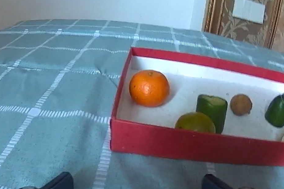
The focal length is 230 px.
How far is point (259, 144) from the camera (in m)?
0.172
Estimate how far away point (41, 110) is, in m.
0.231
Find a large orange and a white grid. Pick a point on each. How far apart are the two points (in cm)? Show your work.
Large orange: at (149, 88), depth ≈ 23.3 cm
White grid: at (34, 112), depth ≈ 22.6 cm
Gap in the image plane ≈ 12.4 cm
Depth gap = 23.3 - 22.6 = 0.7 cm
Straight-line distance = √(gap in the image plane² + depth gap²) = √(12.4² + 0.7²) = 12.4 cm
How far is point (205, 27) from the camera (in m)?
0.807
